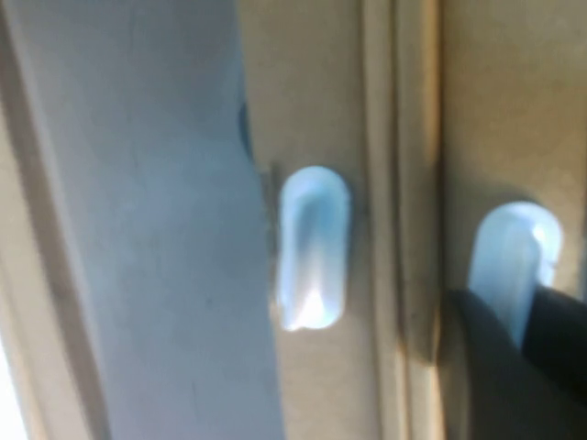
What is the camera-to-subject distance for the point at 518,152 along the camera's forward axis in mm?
106

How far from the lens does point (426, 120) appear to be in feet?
0.357

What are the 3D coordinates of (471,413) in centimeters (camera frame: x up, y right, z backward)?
(-2.3, 2.2, -6.7)

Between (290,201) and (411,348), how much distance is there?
0.043 m

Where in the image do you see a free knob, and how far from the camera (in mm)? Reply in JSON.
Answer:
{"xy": [312, 247], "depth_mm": 121}

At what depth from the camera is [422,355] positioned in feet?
0.404

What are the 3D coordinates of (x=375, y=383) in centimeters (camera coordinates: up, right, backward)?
(-3.7, 2.1, -13.0)

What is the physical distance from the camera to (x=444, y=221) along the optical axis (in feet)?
0.376

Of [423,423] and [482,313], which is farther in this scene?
[423,423]

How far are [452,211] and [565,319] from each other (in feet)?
0.096

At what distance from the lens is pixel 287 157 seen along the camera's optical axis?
11.9cm

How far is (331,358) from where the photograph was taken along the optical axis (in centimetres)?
13.1

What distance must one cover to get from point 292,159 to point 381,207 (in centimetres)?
2.2

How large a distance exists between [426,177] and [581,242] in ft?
0.102

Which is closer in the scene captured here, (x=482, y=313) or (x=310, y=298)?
(x=482, y=313)

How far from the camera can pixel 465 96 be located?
10.6cm

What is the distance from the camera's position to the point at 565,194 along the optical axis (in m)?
0.105
